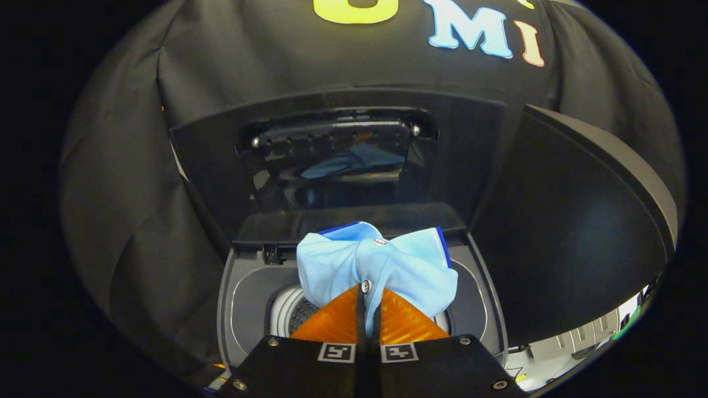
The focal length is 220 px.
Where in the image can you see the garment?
[375, 264]

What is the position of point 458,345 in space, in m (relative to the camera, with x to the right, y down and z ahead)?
(0.039, 0.067, 0.058)

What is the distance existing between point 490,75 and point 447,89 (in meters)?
0.217

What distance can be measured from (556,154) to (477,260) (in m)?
0.203

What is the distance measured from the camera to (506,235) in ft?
0.989

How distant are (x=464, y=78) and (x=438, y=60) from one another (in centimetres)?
12.5

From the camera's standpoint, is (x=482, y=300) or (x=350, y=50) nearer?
(x=482, y=300)

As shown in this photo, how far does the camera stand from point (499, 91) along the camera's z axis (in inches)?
23.77

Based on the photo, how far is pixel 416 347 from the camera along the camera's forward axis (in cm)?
6.2

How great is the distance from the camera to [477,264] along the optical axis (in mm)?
263

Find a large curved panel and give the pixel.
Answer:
(573,228)

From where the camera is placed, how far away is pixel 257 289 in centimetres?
27.1

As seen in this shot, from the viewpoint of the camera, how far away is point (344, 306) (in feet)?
0.363

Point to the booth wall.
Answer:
[224, 51]

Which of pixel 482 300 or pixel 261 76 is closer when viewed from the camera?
pixel 482 300

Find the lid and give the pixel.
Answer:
[342, 149]

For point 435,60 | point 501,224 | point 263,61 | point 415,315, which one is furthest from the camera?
point 435,60

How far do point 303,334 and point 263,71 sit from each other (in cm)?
67.7

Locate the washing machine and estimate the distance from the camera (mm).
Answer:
(243,307), 239 mm

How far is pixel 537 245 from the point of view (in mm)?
220

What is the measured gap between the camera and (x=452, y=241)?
29.9 centimetres

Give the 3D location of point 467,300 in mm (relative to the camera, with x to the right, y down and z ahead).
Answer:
(157, 166, 242)
